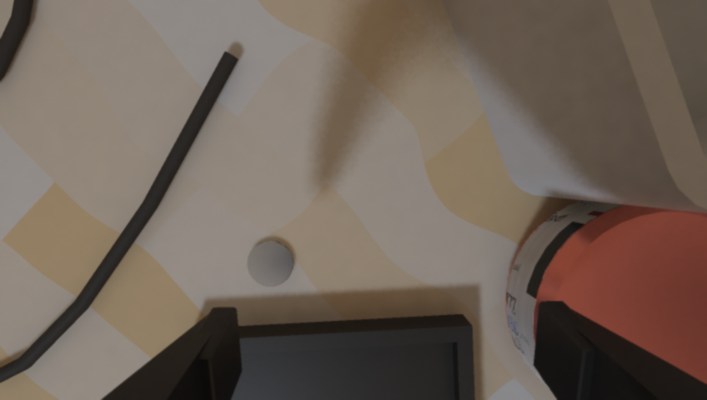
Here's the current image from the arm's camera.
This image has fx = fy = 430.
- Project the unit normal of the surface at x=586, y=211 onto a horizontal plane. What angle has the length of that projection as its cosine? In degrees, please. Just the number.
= 0
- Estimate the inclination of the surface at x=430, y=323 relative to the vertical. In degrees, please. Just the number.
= 1
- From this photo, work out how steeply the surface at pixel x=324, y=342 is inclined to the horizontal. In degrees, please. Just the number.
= 0
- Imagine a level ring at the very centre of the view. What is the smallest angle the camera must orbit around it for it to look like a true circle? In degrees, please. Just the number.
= 3
